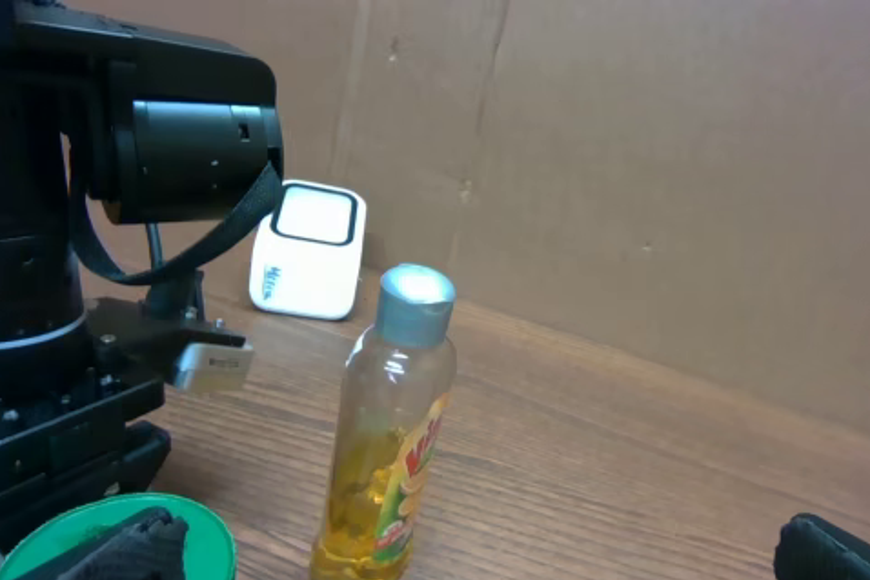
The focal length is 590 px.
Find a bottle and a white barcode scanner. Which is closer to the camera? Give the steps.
Bottle: at (401, 362), depth ≈ 23.9 cm
White barcode scanner: at (308, 244), depth ≈ 51.0 cm
Depths: 23.9 < 51.0
Closer: bottle
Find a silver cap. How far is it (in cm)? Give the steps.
Position in the image: (417, 291)
Edge pixels: (410, 345), (420, 266)
Span in the image = √((420 - 410)² + (345 - 266)²) = 80 px
Actual span ≈ 3.3 cm
Distance = focal length · actual span / span in the image = 590 · 3.3 / 80 = 24.3 cm
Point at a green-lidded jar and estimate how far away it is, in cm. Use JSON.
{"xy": [77, 526], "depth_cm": 19.1}
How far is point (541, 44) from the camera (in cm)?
54.5
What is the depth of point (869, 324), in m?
0.572
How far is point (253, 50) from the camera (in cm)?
60.7
